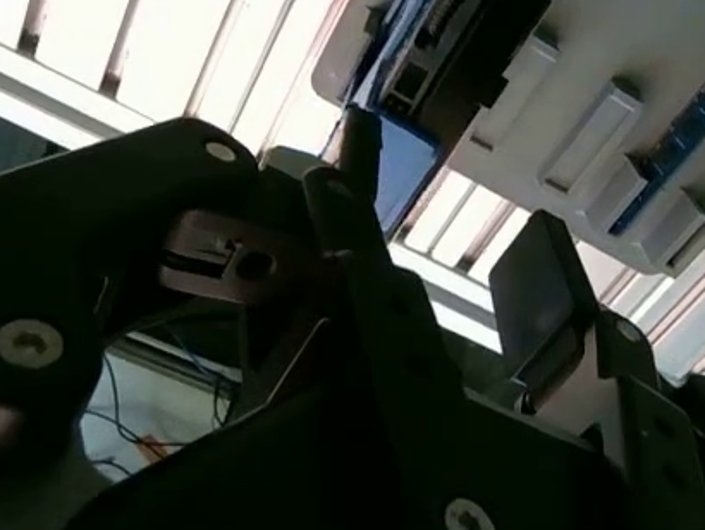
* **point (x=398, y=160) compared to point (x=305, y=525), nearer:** point (x=305, y=525)
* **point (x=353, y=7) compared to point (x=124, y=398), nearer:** point (x=353, y=7)
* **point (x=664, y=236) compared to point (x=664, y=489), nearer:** point (x=664, y=489)
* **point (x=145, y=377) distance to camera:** 1362 millimetres
